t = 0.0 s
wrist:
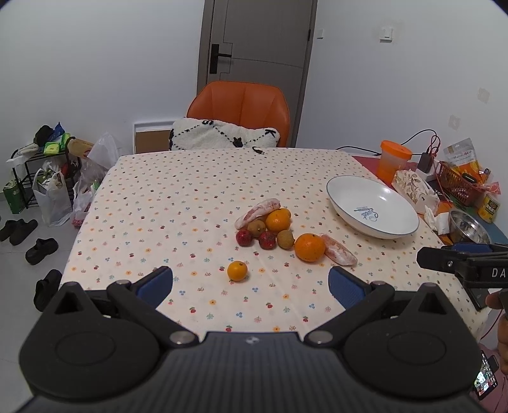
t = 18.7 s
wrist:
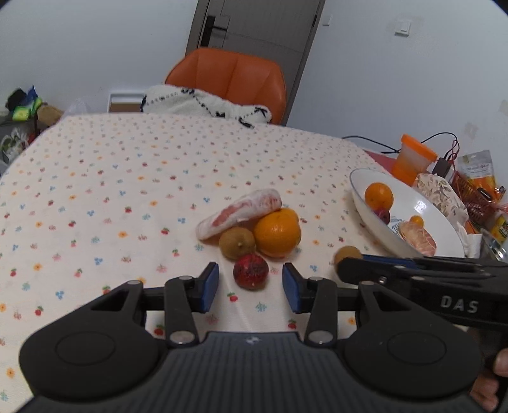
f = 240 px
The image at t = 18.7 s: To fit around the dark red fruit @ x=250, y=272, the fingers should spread 25 mm.
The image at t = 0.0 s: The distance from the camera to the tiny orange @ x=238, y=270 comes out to 282 mm.
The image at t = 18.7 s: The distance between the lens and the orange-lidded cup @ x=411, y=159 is 442 mm.
